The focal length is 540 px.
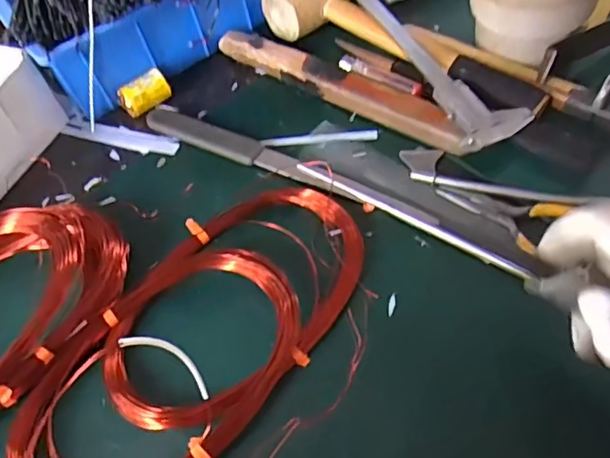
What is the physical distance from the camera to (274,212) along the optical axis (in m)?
0.44

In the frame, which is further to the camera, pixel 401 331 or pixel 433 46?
pixel 433 46

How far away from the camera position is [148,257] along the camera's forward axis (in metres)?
0.43

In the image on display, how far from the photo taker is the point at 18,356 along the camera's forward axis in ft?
1.21

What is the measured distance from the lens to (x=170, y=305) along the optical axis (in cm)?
40.8

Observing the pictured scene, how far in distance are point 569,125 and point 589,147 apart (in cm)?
2.7

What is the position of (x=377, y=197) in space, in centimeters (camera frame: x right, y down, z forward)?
(5.8, -2.5, 43.4)

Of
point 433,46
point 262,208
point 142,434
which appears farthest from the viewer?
point 433,46

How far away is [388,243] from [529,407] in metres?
0.15

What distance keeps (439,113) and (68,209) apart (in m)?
0.30

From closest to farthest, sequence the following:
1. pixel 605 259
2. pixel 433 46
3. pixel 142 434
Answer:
pixel 605 259 → pixel 142 434 → pixel 433 46

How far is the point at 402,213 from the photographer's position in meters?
0.42

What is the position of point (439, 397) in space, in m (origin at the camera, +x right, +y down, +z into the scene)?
(0.091, 0.113, 0.364)

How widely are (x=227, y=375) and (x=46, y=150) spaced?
290 millimetres

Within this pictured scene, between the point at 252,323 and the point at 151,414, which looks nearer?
the point at 151,414

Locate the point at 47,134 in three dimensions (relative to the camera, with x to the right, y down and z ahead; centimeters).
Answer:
(-24.7, -9.0, 53.1)

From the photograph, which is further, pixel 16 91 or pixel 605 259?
pixel 16 91

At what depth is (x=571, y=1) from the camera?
17.12 inches

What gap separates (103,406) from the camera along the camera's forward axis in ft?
1.21

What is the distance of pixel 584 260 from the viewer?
240 millimetres

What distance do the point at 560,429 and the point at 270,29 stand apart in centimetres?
45.3

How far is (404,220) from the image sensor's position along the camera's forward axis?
1.378ft

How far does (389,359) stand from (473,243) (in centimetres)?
10.4
